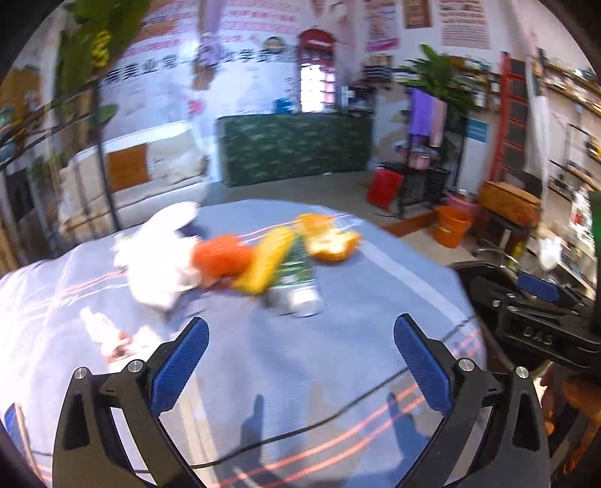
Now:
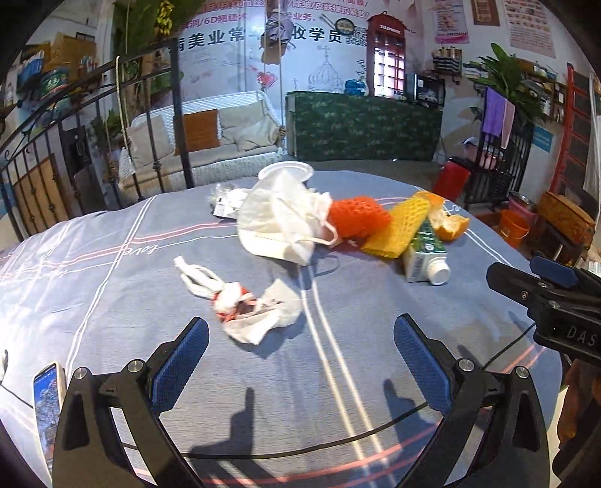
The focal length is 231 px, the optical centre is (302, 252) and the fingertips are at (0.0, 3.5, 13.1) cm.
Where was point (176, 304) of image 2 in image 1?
[84, 350]
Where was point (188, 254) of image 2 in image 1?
[94, 304]
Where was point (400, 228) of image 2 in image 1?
[260, 263]
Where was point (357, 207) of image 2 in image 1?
[212, 250]
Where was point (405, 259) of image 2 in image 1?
[269, 293]
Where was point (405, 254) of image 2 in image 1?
[270, 288]
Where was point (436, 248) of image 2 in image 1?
[301, 278]
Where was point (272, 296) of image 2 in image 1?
[139, 341]
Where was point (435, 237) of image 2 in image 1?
[304, 265]
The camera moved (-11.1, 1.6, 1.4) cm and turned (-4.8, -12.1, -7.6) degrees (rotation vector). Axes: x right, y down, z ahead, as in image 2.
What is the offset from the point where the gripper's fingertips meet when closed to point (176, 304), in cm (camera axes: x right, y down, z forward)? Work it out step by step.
Match in image 1: (84, 350)
Lens distortion: too large to triangulate
Depth by eye ≈ 22.5 cm
Right of the camera ≈ -14.0 cm
Down from the camera ≈ 5.7 cm
Offset = (right, down, depth) - fingertips = (-14.0, 5.7, 22.5) - (0.0, 3.5, 13.1) = (-14.0, 2.2, 9.4) cm
Would the fingertips close on that exact spot? no
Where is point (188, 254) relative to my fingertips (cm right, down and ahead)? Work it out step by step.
Match in image 1: (94, 304)
Lens distortion: too large to triangulate
Depth by eye ≈ 29.6 cm
Right of the camera ≈ -16.0 cm
Down from the camera ≈ 0.2 cm
Offset = (right, down, depth) - fingertips = (-16.0, 0.2, 29.6) - (0.0, 3.5, 13.1) = (-16.0, -3.3, 16.5) cm
Would the fingertips close on that exact spot? no
